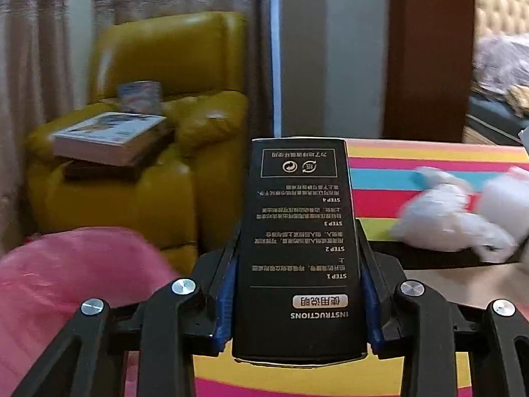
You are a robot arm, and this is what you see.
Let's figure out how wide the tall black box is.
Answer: Approx. 1.5 inches.
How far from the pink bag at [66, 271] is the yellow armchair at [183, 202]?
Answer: Approx. 25.4 inches.
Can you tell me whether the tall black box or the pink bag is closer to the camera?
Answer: The tall black box.
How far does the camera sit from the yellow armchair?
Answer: Approx. 34.7 inches.
